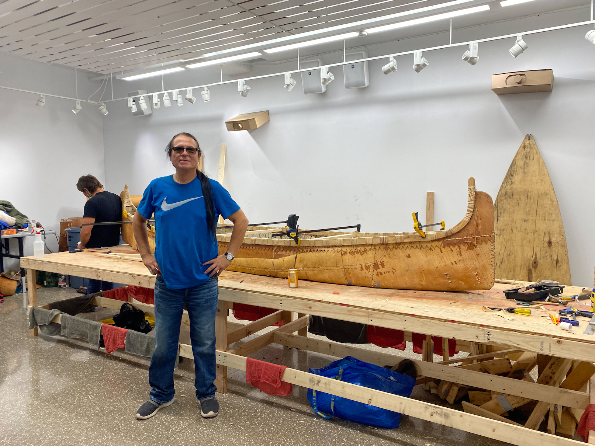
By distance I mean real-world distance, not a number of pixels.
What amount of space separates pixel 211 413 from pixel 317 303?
1.01 meters

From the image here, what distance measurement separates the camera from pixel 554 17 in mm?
4500

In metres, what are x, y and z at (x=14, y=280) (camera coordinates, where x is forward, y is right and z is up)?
(5.96, -4.12, -0.84)

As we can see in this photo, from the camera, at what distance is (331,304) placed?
7.68ft

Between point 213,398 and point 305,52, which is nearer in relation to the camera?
point 213,398

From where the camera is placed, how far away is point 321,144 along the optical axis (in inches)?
236

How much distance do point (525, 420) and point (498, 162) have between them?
315 cm

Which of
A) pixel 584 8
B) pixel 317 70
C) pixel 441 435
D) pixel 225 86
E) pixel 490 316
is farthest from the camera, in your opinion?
pixel 225 86

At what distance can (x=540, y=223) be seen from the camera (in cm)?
443

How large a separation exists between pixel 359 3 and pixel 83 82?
6.56 metres

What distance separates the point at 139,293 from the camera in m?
4.35

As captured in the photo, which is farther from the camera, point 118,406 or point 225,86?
point 225,86

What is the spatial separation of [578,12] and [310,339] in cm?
446

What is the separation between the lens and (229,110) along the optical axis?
6891mm

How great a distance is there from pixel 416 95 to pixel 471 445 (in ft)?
13.7

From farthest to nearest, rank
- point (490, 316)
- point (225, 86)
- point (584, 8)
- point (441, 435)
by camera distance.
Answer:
point (225, 86) > point (584, 8) > point (441, 435) > point (490, 316)

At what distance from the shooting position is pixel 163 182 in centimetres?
246

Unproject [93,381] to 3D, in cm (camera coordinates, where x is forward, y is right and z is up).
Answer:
(315, -157, -122)

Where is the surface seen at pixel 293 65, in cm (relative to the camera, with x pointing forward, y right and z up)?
(622, -6, 240)

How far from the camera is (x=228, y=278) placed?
10.2 ft

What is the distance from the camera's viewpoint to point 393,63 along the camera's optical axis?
15.2 feet

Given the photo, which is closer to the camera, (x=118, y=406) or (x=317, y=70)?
(x=118, y=406)

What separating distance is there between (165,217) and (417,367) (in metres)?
1.88
